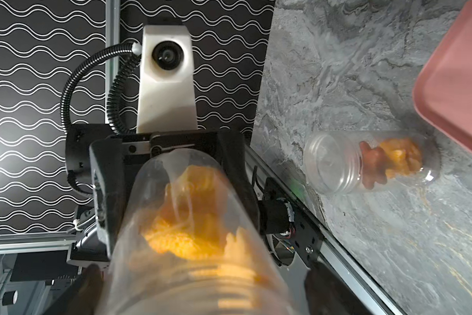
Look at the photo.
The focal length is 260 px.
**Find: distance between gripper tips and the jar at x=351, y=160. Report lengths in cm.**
21.6

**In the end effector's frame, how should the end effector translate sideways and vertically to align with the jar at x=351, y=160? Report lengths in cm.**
right by 14.1, down by 5.1

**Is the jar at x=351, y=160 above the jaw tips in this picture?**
yes

